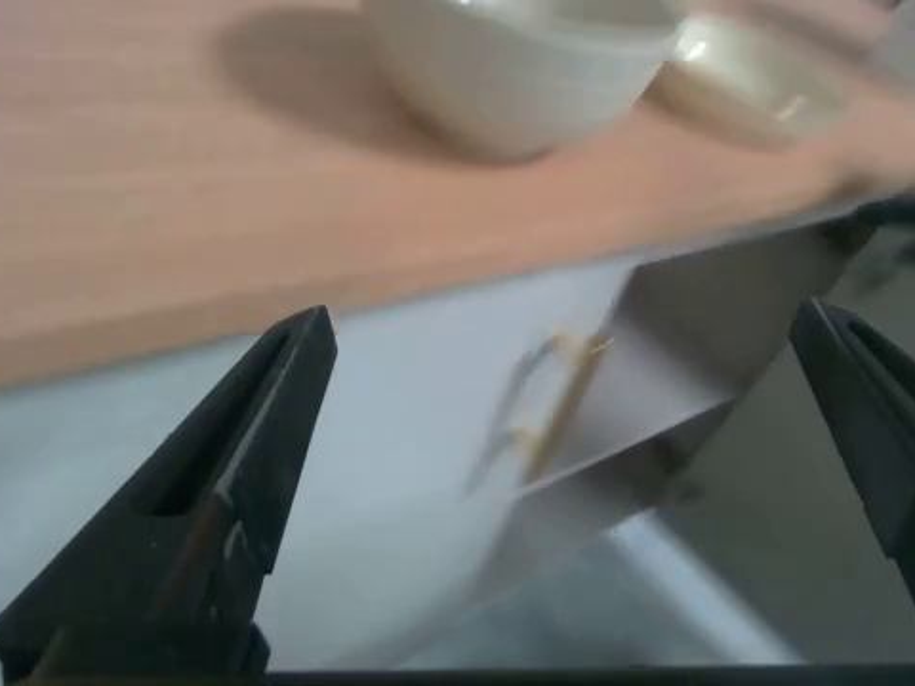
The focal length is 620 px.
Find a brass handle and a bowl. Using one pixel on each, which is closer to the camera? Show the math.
Brass handle: pixel (584, 353), depth: about 36.9 cm
Bowl: pixel (519, 73), depth: about 23.9 cm
Depths: 23.9 < 36.9
Closer to the camera: bowl
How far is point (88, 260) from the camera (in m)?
0.186
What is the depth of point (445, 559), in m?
0.586
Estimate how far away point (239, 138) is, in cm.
23.9
